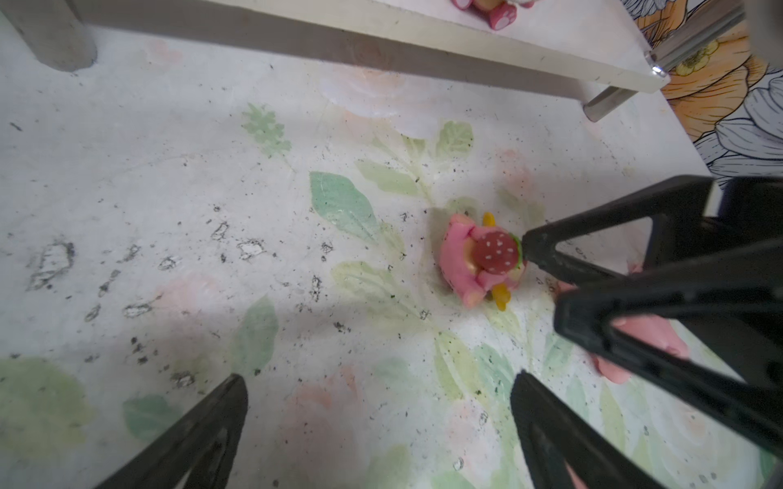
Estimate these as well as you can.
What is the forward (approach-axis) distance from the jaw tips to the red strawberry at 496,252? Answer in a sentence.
The forward distance from the fingertips along the gripper's pointing direction to the red strawberry at 496,252 is 2 in.
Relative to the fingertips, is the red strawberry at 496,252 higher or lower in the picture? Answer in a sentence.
The red strawberry at 496,252 is higher in the picture.
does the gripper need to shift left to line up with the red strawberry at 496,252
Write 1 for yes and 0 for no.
0
